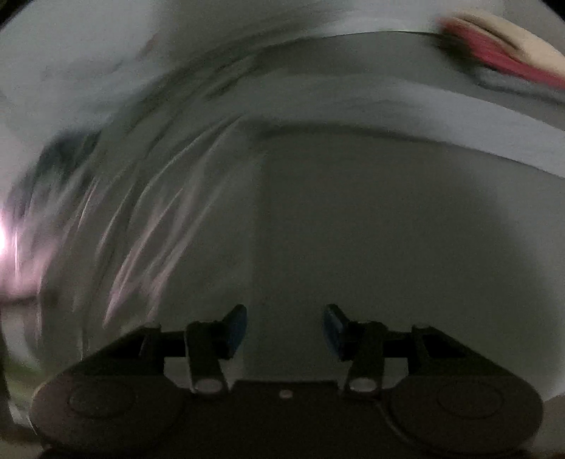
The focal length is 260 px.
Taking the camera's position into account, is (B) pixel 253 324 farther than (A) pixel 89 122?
No

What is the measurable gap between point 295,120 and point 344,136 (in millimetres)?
73

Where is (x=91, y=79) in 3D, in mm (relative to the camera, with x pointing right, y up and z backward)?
(-540, 441, -454)

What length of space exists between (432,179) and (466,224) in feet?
0.170

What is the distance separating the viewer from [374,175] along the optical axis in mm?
216

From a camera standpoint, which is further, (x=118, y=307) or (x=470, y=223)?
(x=118, y=307)

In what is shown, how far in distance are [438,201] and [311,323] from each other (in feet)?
0.445

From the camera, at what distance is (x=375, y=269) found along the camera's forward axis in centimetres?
17.1

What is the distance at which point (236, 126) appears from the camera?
32.3cm

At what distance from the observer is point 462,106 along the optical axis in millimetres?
241

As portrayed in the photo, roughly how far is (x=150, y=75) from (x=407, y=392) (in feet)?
2.390

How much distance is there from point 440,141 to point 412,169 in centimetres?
5.5

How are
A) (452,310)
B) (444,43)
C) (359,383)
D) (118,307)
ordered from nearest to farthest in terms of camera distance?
1. (359,383)
2. (452,310)
3. (118,307)
4. (444,43)

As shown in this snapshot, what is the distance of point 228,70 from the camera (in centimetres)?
47.5

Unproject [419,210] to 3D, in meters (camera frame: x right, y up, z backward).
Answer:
(0.100, 0.024, -0.185)

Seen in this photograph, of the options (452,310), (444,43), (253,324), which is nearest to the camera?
(452,310)

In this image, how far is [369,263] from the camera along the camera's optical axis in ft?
0.573

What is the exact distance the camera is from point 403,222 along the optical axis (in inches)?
7.24

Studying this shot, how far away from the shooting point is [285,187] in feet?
0.772

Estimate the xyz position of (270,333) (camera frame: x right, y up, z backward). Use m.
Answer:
(-0.013, -0.060, -0.166)

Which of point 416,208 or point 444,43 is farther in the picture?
point 444,43

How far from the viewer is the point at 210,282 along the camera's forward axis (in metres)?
0.201

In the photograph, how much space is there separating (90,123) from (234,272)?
825mm
